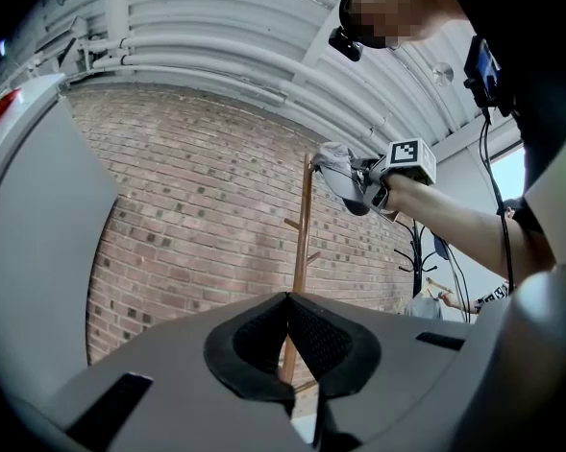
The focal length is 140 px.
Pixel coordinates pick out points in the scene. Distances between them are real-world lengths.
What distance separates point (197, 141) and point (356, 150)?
144.5 cm

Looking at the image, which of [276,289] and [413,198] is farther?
[276,289]

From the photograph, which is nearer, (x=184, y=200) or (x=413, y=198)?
(x=413, y=198)

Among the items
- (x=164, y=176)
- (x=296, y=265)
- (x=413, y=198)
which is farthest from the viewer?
(x=164, y=176)

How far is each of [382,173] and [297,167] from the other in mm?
805

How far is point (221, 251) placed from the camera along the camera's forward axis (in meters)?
0.629

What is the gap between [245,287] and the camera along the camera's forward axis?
624 millimetres

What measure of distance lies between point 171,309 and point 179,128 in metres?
1.013

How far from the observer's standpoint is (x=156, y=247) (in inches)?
20.45

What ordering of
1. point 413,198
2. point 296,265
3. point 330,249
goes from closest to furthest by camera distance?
point 413,198
point 296,265
point 330,249

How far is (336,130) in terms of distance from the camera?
1143 mm

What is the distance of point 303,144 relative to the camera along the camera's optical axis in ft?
3.512

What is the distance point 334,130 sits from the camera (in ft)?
3.740

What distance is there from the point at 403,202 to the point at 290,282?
626 millimetres

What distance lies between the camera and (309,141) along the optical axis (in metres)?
1.120

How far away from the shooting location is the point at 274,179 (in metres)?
0.856

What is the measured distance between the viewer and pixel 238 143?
2.737 ft

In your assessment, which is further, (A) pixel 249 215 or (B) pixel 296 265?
(A) pixel 249 215

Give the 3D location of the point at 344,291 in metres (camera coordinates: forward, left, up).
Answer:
(0.822, -0.383, -0.411)

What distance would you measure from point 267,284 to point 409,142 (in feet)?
2.331

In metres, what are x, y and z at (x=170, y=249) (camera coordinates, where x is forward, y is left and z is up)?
(0.544, 0.493, -0.103)

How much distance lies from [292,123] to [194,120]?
793 millimetres

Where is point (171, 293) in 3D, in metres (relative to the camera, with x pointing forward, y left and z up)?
(0.496, 0.471, -0.286)
